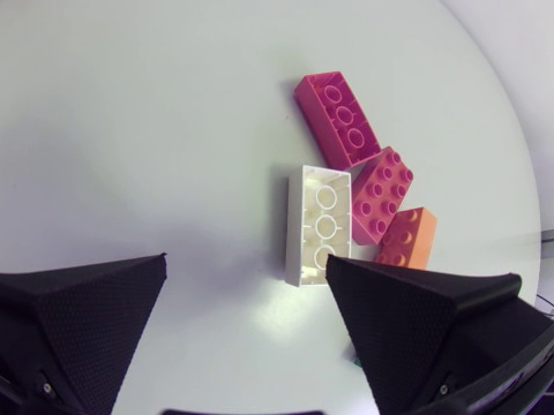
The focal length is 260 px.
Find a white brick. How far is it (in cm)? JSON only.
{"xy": [316, 225], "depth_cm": 13.5}
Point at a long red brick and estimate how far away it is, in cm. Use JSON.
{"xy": [339, 115], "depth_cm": 15.6}
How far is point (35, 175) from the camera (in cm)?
11.6
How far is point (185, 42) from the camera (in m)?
0.156
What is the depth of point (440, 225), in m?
0.188
